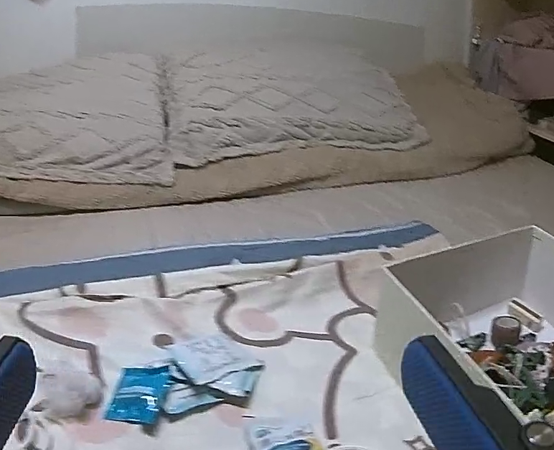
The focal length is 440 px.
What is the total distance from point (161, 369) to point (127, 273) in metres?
0.212

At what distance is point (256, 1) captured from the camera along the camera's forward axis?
117.9 cm

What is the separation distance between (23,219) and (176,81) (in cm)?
48.7

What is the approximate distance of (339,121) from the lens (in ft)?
3.435

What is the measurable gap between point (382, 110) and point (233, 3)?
52.2 centimetres

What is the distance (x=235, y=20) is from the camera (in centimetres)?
118.1

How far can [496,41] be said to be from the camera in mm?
1374

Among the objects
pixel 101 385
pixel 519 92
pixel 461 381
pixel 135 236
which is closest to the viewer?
pixel 461 381

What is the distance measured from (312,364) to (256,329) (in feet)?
0.277

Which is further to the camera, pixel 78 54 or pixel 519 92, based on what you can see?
pixel 519 92

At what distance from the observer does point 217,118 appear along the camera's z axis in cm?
94.2

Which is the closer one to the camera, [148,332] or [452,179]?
[148,332]

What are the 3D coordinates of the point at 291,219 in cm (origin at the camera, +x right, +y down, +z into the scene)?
(2.9, -1.1, 85.4)

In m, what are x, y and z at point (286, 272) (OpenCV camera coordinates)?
(0.014, 0.066, 0.614)

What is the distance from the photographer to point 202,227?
804 mm

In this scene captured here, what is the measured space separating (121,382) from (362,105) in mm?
909

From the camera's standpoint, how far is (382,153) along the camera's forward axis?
1.062 meters

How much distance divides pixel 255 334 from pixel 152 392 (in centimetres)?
16.3

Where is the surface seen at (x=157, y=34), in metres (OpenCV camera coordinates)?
(-0.322, -0.534, 1.121)

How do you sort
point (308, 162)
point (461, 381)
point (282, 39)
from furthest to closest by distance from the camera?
1. point (282, 39)
2. point (308, 162)
3. point (461, 381)

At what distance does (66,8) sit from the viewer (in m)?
0.997

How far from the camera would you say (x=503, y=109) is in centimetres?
130.1

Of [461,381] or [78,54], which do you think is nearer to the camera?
[461,381]
